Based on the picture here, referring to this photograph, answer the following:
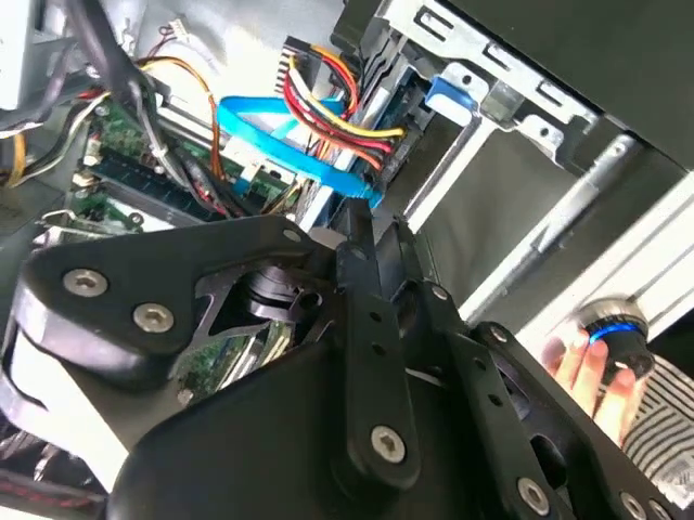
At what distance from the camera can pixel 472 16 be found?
0.12m

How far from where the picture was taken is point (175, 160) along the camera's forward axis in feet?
0.83

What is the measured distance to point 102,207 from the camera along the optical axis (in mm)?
336

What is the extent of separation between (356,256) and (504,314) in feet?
0.32

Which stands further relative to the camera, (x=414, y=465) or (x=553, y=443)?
(x=553, y=443)

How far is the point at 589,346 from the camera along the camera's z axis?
388 millimetres

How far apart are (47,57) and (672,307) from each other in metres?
0.52

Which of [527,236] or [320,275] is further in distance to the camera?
[527,236]

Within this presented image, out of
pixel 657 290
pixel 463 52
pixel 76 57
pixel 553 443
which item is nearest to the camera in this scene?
pixel 553 443

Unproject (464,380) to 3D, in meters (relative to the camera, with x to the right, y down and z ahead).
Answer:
(0.024, 0.024, 0.085)

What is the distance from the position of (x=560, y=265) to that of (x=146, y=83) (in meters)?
0.22

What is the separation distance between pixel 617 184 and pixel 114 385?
0.547ft

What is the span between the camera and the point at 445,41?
0.13m

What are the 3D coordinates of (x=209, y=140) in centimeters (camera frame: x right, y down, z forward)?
(-9.9, -8.6, 31.4)

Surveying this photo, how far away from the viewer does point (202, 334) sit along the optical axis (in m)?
0.09

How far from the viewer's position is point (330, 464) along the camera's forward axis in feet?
0.21

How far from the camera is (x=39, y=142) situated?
31.5 centimetres

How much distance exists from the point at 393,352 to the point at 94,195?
32.6cm

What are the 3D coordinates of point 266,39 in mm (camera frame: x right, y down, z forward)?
(-52, -146, 285)

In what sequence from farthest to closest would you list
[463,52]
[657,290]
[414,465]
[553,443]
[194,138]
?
1. [657,290]
2. [194,138]
3. [463,52]
4. [553,443]
5. [414,465]

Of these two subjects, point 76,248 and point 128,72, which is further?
point 128,72

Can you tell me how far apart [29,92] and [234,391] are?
229mm

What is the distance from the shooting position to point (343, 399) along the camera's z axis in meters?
0.07
